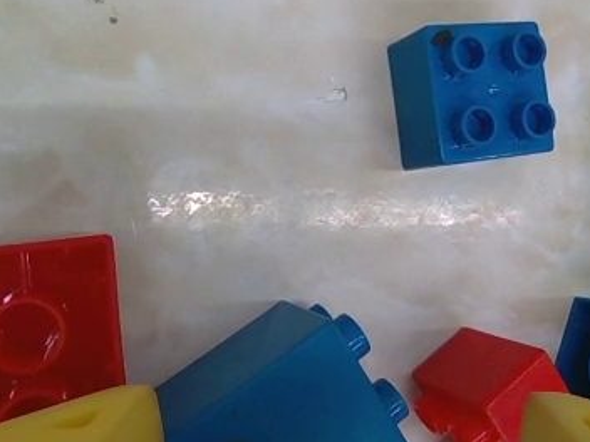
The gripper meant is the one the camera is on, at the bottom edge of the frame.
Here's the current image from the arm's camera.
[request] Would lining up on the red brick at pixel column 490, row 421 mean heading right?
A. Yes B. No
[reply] A
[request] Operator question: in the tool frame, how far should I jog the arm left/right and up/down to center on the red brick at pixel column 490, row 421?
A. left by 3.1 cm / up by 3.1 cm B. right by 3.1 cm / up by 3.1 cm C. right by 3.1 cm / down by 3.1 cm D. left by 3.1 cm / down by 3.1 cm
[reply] C
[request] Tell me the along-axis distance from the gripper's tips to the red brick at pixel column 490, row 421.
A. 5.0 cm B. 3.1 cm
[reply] B
